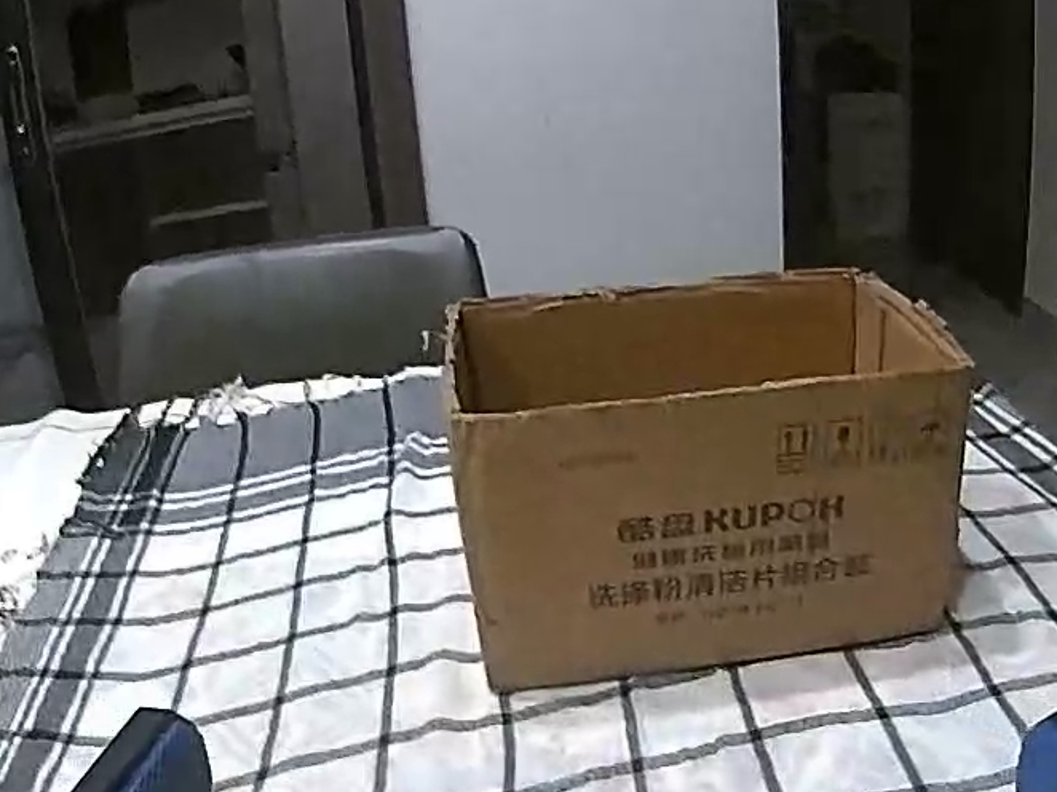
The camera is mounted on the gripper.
Which side of centre would the open brown cardboard box at 717,479 appear on in a copy of this photo wrongly mirrored left-to-right twice, left or right?
right
If the open brown cardboard box at 717,479 were pushed a little toward the right edge of the frame, would it get farther from the centre?
yes
